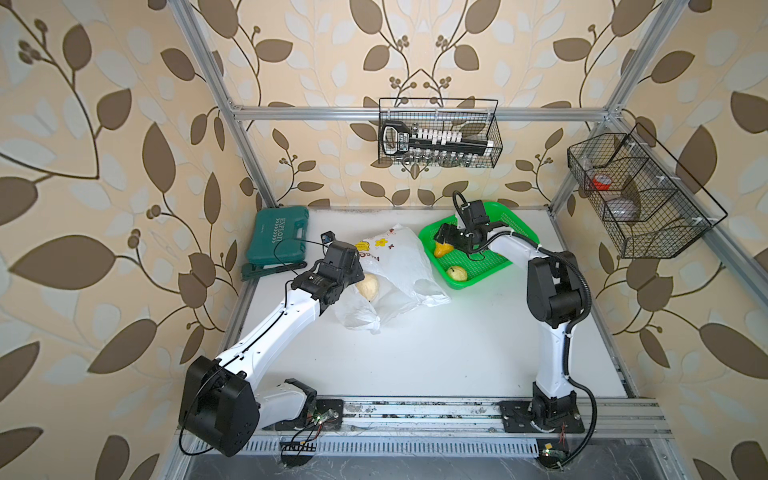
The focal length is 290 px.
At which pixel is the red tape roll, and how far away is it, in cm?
(603, 182), 82.7 cm
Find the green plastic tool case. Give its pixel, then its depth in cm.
(278, 236), 108.2 cm
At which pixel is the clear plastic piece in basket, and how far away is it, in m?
(621, 207), 0.814 m
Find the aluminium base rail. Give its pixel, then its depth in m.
(368, 427), 0.744 m
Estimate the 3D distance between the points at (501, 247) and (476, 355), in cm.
35.6
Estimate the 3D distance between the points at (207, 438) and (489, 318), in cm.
78.7
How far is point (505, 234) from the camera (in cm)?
70.8
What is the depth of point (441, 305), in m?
0.755
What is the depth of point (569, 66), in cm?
84.3
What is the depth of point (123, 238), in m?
0.607
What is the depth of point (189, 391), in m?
0.419
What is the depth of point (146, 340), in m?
0.663
